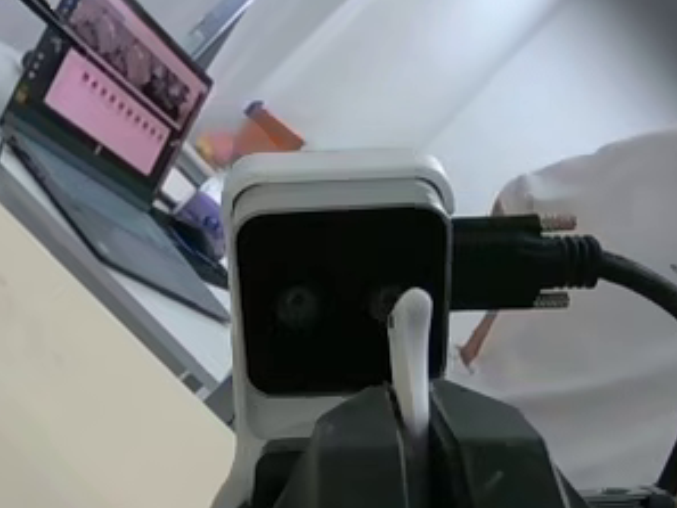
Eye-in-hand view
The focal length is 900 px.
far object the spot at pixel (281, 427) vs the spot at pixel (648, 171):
the spot at pixel (648, 171)
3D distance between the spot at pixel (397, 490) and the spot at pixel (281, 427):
115 mm
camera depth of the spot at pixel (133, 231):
1116 mm
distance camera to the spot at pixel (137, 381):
555 mm
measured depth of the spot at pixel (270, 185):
171 mm
